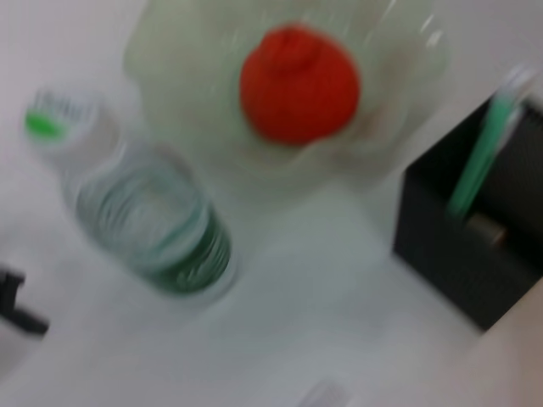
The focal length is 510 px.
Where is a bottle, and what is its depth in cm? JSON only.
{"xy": [132, 197], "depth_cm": 22.8}
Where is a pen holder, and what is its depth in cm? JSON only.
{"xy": [484, 277], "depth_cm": 24.4}
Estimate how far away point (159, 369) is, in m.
0.313
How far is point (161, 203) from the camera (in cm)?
23.7
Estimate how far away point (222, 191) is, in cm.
36.7
